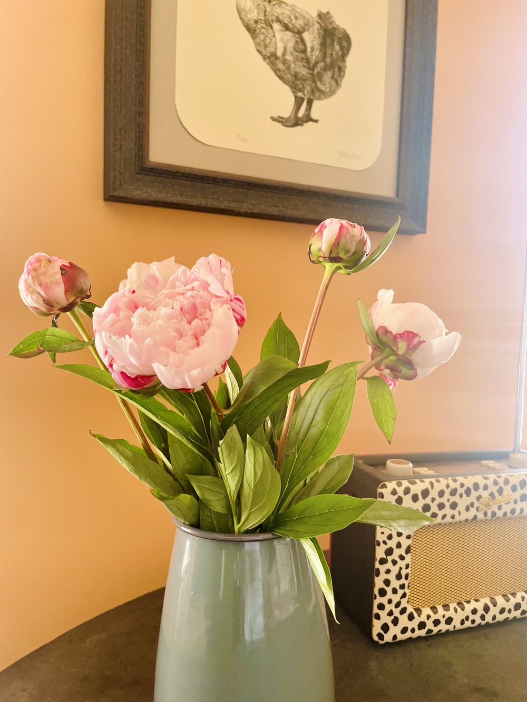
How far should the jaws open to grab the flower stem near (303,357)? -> 0.5 cm
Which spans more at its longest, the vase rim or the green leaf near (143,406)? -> the green leaf
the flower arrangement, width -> 39.4 cm
